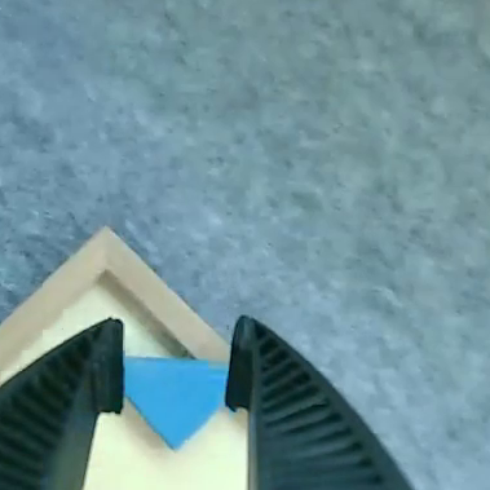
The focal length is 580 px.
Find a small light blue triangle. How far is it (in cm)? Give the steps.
Pixel: (175, 398)
Opposite edges: (168, 446), (176, 358)
Size in the image = √((176 - 168)² + (446 - 358)²) = 88 px
Physical size ≈ 2.4 cm
Depth = focal length × physical size / size in the image = 580 × 2.4 / 88 = 15.8 cm
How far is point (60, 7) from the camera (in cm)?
21.1
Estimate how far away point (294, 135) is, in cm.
20.7
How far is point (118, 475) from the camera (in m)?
0.164
